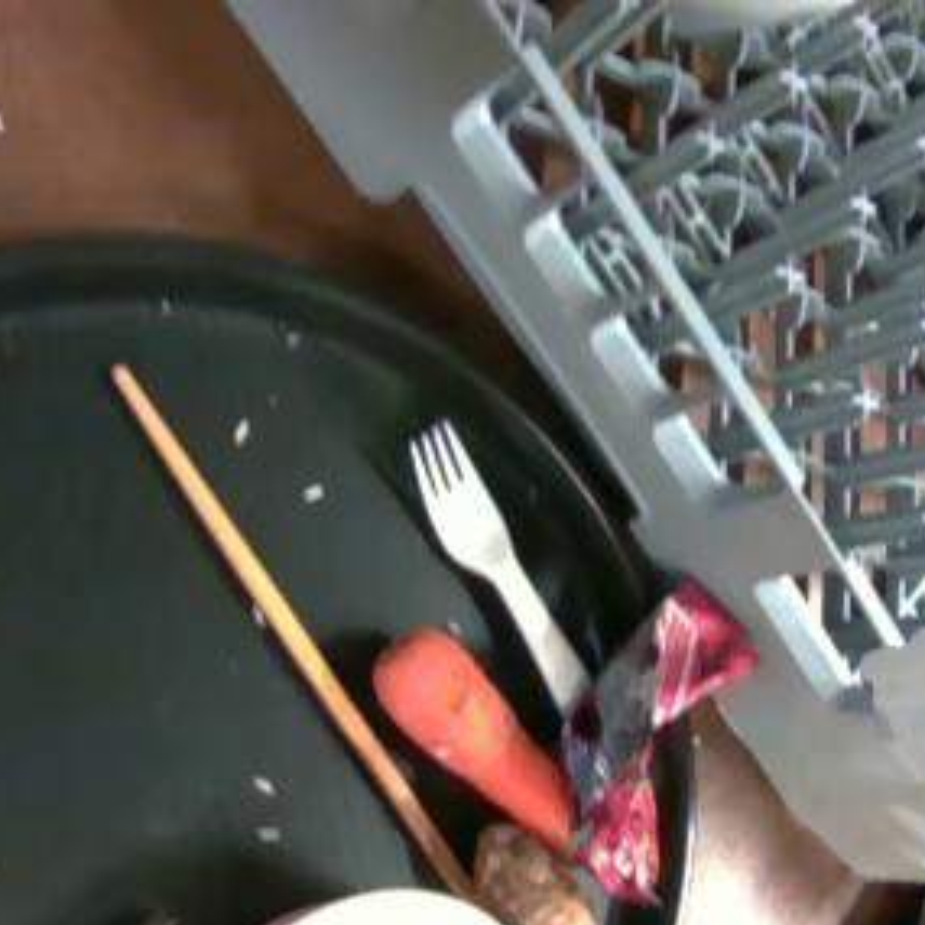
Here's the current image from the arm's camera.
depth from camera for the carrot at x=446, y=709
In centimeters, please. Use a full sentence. The depth of the carrot at x=446, y=709 is 35 cm.
